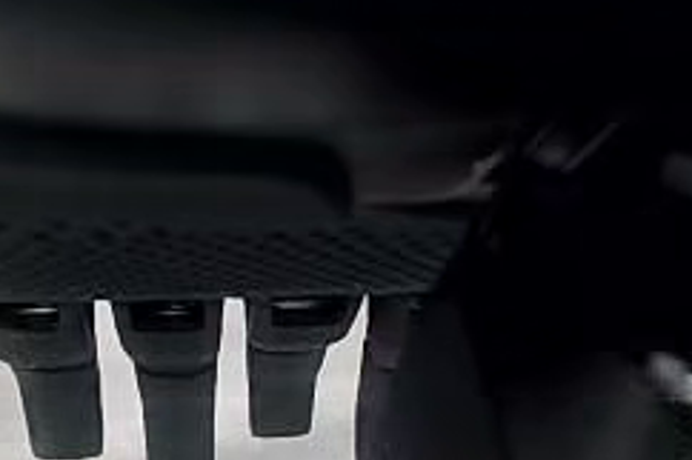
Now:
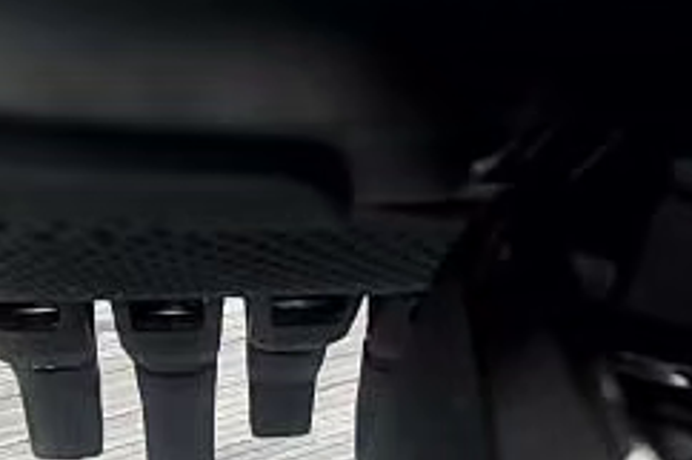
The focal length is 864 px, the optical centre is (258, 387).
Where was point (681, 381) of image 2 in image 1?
moved
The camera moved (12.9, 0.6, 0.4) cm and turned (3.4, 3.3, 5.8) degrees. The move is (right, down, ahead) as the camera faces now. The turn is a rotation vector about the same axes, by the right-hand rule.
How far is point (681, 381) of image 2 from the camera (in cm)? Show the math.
Same point in image 1: it moved, so can't triangulate
Depth ≈ 6.0 cm
